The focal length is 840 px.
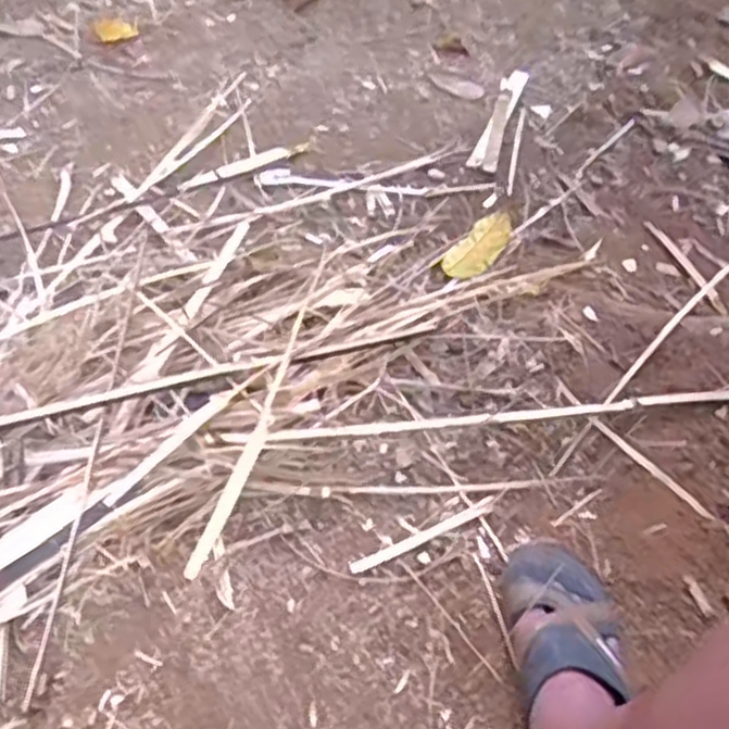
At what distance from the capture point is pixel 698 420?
3.323 ft

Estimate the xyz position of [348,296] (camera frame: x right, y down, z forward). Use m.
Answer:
(-0.021, -0.089, 1.093)

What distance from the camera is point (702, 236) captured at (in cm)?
131.5

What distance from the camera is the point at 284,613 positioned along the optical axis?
85.3 centimetres

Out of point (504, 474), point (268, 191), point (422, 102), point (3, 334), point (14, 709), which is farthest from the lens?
point (422, 102)

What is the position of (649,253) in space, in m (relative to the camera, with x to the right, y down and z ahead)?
(0.433, -0.169, 1.281)

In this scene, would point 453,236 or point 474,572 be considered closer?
point 474,572

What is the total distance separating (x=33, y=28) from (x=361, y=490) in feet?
3.355

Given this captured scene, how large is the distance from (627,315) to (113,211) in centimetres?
70.8

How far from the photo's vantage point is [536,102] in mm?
1442

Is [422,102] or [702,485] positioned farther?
[422,102]

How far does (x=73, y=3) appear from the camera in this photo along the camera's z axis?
147.6cm

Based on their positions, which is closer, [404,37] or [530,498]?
[530,498]

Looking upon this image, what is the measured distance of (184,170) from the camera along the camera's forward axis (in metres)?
1.207

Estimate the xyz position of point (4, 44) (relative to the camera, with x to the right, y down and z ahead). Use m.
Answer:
(-0.596, -0.531, 1.394)

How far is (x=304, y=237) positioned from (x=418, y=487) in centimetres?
40.6

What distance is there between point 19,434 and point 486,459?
510 mm

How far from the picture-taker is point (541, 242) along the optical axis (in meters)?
1.247

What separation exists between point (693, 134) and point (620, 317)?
0.521 metres

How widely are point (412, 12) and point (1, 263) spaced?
896 millimetres

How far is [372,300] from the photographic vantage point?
43.35 inches

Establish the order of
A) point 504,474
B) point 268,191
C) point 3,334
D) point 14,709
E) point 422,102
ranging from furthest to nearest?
point 422,102, point 268,191, point 504,474, point 3,334, point 14,709

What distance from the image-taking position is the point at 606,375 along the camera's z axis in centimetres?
107.1
